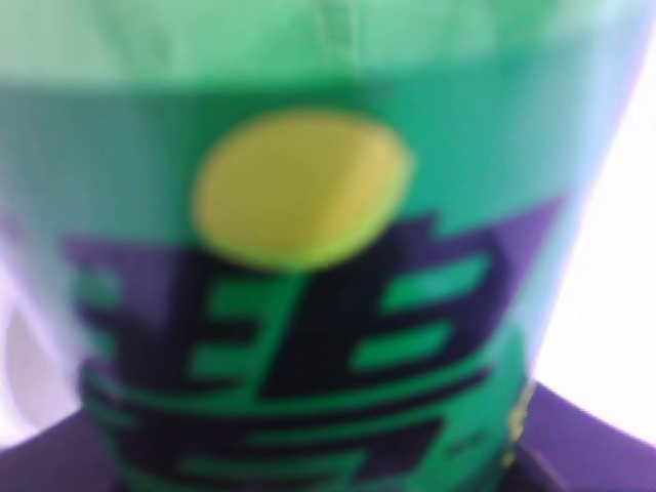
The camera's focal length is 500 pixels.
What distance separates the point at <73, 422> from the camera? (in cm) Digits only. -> 6.9
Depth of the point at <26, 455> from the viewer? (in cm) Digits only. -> 6.1
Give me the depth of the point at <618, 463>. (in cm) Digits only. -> 5.8
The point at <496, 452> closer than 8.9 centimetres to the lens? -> yep
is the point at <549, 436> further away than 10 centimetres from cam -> nope
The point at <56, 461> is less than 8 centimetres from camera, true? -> yep
